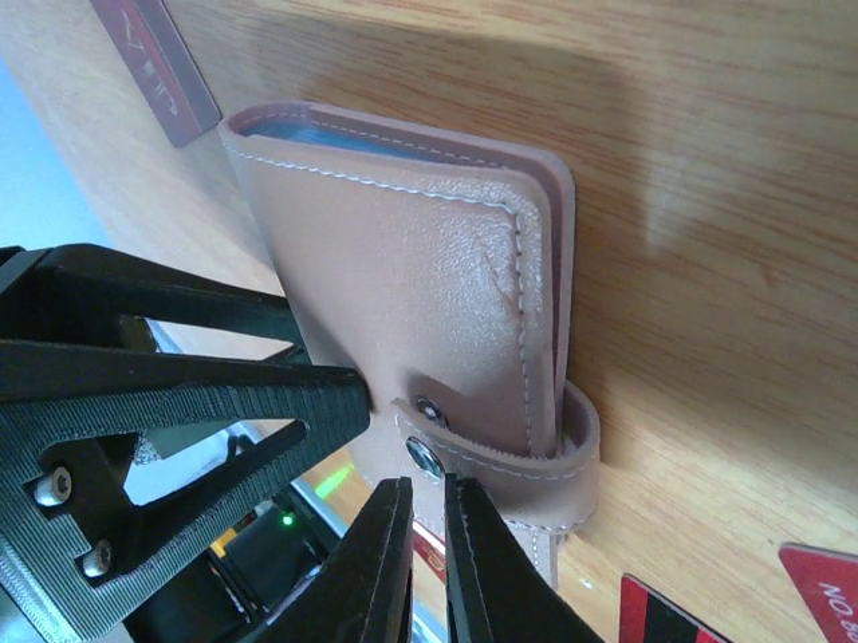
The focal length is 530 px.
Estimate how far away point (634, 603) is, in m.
0.121
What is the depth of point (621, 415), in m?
0.088
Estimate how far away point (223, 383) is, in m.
0.106
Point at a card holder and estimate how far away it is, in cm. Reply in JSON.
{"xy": [421, 241], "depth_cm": 7.7}
